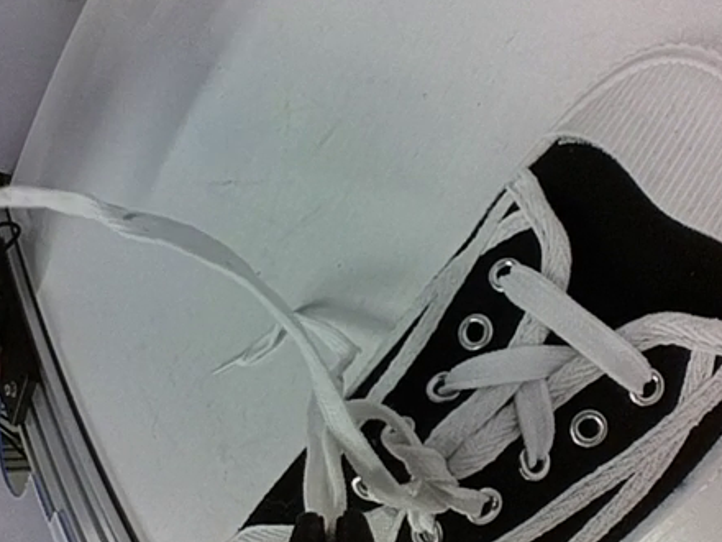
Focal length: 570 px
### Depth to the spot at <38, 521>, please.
383 mm

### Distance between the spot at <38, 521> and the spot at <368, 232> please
382 mm

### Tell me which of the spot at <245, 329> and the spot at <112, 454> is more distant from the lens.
The spot at <112, 454>

